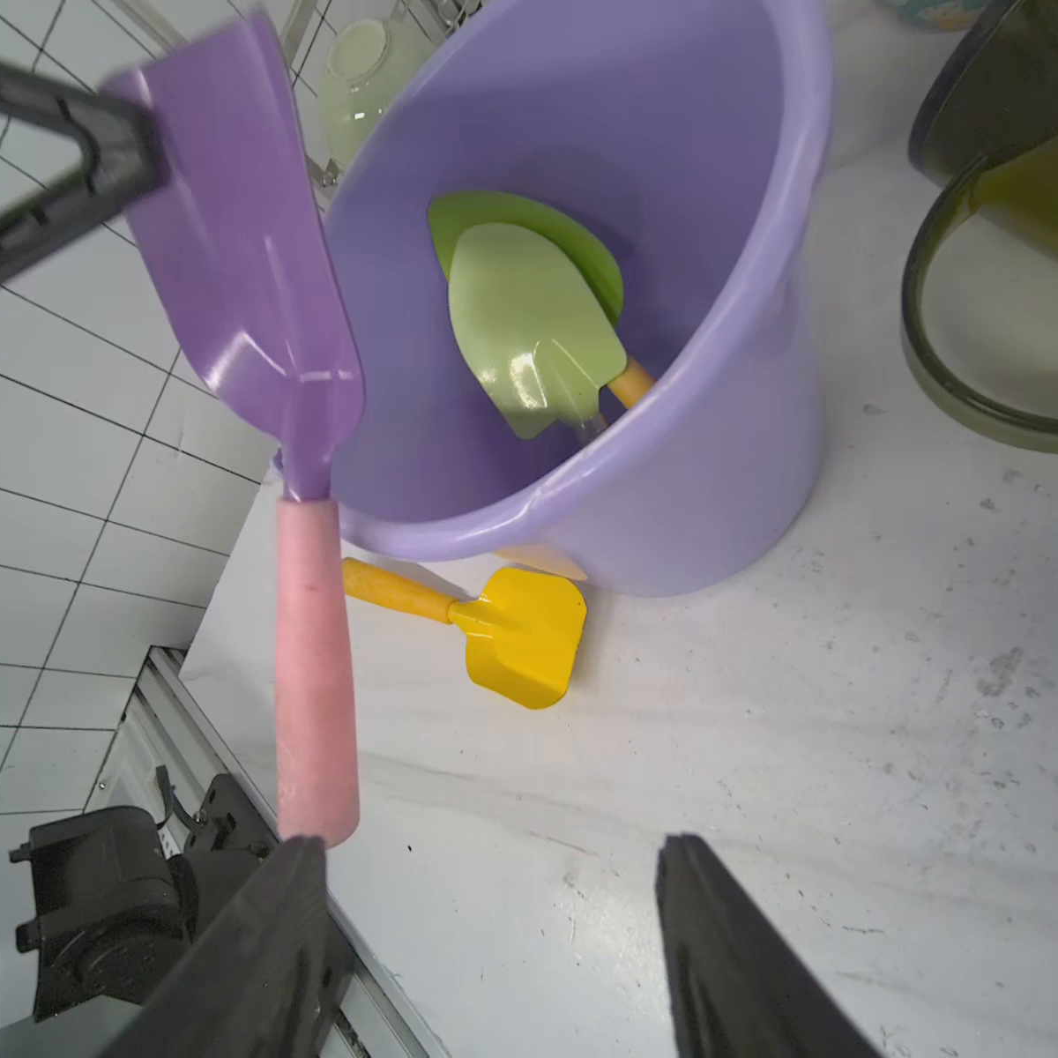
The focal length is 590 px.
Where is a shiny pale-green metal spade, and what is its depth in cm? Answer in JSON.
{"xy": [536, 336], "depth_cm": 28.5}
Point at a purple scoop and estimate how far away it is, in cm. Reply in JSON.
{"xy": [230, 226], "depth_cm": 14.7}
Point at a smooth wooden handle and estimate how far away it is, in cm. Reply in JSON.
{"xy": [377, 585], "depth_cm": 40.4}
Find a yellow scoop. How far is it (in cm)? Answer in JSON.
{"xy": [525, 622], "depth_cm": 34.8}
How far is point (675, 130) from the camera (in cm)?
25.3
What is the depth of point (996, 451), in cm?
24.2
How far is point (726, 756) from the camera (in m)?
0.27
